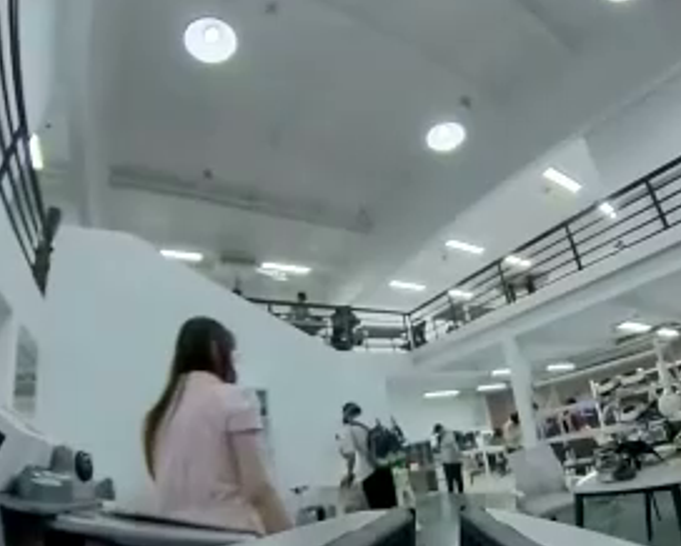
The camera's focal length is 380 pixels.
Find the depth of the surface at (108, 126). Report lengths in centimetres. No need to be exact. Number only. 552
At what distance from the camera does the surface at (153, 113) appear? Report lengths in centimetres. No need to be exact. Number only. 547
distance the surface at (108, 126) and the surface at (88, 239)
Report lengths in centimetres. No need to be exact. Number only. 257
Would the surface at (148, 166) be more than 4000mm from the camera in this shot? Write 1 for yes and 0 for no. 1
